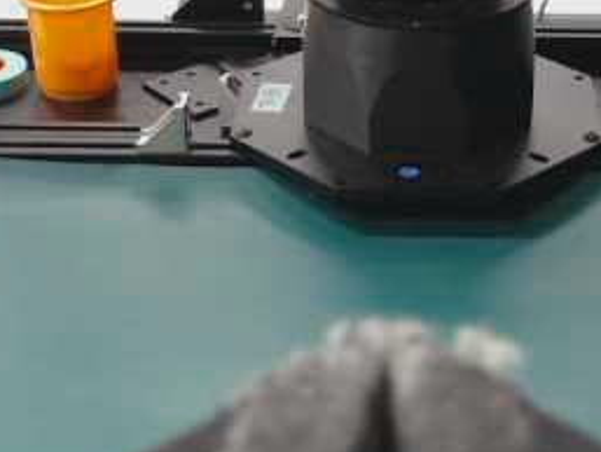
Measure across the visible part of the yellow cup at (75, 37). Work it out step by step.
Real size ≈ 4.9 cm
Opposite edges: (31, 37), (115, 37)
Size in the image = 115 − 31 = 84 px
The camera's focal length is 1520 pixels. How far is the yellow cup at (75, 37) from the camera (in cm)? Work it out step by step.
Distance = focal length × real size ÷ size in the image = 1520 × 4.9 ÷ 84 = 88.7 cm
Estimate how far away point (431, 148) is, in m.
0.780
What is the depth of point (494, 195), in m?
0.772
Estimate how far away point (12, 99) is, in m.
0.906
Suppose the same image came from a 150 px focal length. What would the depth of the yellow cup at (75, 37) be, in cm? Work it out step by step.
Distance = focal length × real size ÷ size in the image = 150 × 4.9 ÷ 84 = 8.8 cm
